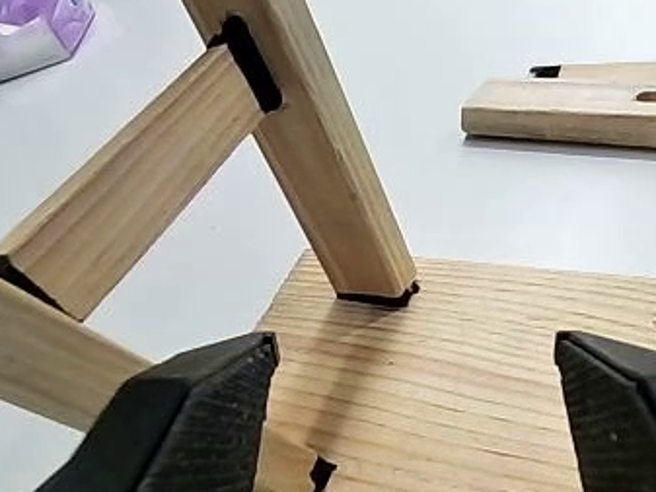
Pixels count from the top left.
Given 41 centimeters, is the point at 495,300 nearer the camera than that? True or false?
=> True
Depth estimate for the point at 0,131, please.
=> 59.0 centimeters or so.
So how far away from us is the point at 411,339 in this picture?
=> Its depth is about 24.1 centimeters.
For this image, is the point at 635,131 less than 50 centimeters away from the camera? True or false?
=> True
Guess how far the point at 653,356 is from the lens.
=> Estimated at 7.5 centimeters.
From where the camera stands, is the point at 442,117 or the point at 160,144 closer?
=> The point at 160,144 is the nearer one.
Give the 3D distance separating the point at 411,339 and the point at 160,144.
=> That's roughly 12.4 centimeters.
